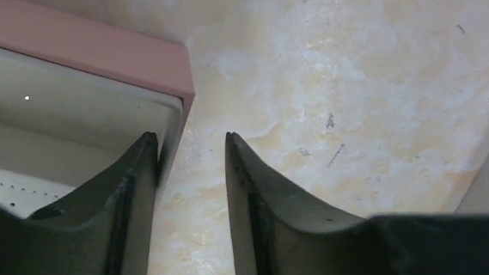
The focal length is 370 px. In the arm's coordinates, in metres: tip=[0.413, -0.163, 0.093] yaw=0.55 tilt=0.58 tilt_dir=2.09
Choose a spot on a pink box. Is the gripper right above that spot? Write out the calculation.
Pink box: at (35, 30)
Spot straight below the gripper: (188, 91)
Offset right in the picture ~ -0.063 m
Offset up in the picture ~ 0.042 m
Picture right, in the arm's axes = (cos(yaw), sin(yaw)) = (cos(0.55), sin(0.55)) = (0.853, 0.523)
Picture up, in the arm's axes = (-sin(yaw), cos(yaw)) = (-0.523, 0.853)
Move = offset right * picture right + offset up * picture up = -0.063 * (0.853, 0.523) + 0.042 * (-0.523, 0.853) = (-0.076, 0.003) m
Target = tip + move = (0.413, -0.163) + (-0.076, 0.003) = (0.337, -0.160) m
Distance to move = sqrt((-0.076)**2 + 0.003**2) = 0.076 m
Lined up (within 0.02 m)? 0.076 >= 0.02, so no
